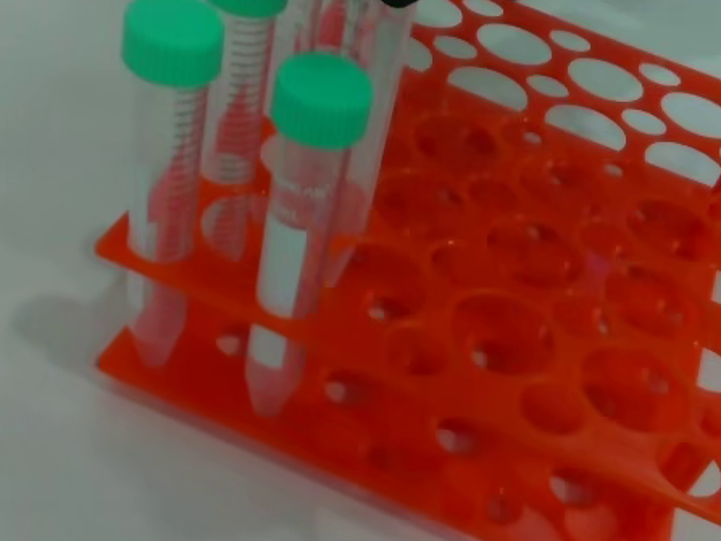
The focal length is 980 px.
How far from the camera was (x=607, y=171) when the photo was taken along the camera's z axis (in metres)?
0.338

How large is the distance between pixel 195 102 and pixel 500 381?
0.324 ft

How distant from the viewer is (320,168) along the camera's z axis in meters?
0.212

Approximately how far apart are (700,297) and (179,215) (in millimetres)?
154

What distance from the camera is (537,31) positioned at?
383mm

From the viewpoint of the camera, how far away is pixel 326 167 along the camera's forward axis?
212mm

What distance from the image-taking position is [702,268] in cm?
30.2

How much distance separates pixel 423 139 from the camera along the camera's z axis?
32.9 centimetres

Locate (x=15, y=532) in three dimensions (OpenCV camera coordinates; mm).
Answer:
(-85, 65, 248)

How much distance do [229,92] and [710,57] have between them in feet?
1.091

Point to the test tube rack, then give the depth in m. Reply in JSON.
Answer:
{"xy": [541, 336], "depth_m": 0.265}

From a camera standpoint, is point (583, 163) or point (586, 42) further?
point (586, 42)

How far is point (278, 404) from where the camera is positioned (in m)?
0.271

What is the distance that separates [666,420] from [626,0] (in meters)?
0.335

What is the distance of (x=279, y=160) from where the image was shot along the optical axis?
21.5 centimetres

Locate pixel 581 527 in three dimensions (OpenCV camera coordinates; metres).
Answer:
(0.062, 0.072, 0.271)

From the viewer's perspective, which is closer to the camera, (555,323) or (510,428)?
(510,428)

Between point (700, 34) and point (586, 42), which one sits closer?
point (586, 42)
